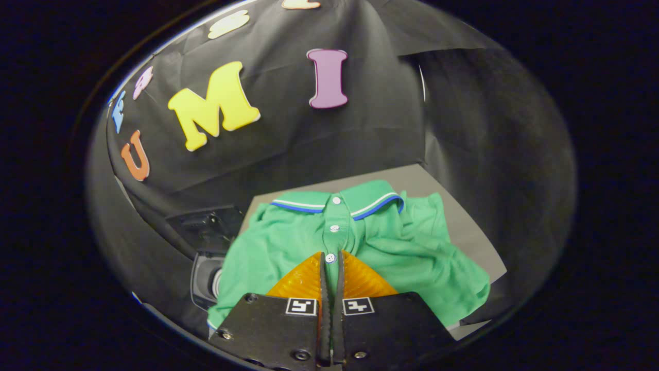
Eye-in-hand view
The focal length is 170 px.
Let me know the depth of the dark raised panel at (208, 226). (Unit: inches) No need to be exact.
15

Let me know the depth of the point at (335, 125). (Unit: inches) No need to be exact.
23

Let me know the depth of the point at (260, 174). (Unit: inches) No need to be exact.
25

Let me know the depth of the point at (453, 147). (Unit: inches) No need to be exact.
19

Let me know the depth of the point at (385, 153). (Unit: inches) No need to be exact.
27

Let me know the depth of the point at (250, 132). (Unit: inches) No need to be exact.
21

